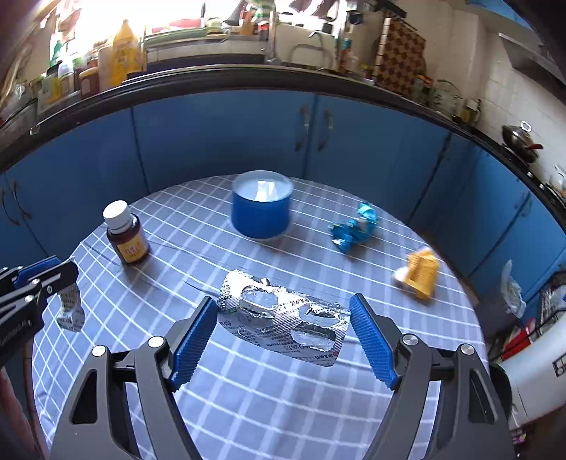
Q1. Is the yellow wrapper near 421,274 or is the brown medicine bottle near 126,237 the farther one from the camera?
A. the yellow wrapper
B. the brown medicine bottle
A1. A

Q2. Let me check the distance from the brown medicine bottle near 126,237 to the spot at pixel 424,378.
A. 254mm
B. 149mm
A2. A

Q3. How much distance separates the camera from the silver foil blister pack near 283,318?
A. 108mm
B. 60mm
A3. A

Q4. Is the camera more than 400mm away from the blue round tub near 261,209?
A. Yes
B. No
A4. B

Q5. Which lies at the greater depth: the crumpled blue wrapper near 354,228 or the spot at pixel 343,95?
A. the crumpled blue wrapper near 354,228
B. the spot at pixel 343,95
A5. B

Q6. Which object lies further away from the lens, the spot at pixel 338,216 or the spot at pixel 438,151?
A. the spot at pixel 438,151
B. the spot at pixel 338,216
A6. A

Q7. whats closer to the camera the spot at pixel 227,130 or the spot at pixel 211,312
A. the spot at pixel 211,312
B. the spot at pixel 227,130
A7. A

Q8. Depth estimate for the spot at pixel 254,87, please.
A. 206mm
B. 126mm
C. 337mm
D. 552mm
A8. C

